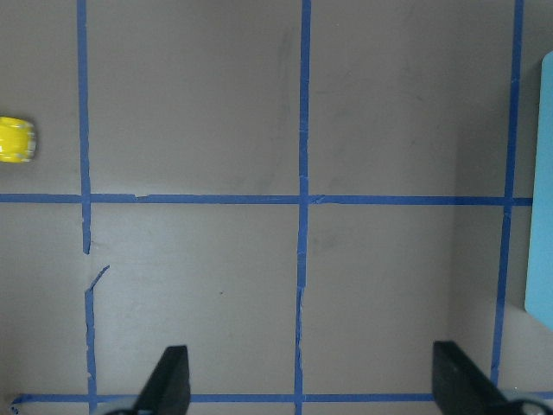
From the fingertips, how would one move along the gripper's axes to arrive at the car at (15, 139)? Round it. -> left: 0.29 m; up: 0.10 m; forward: 0.28 m
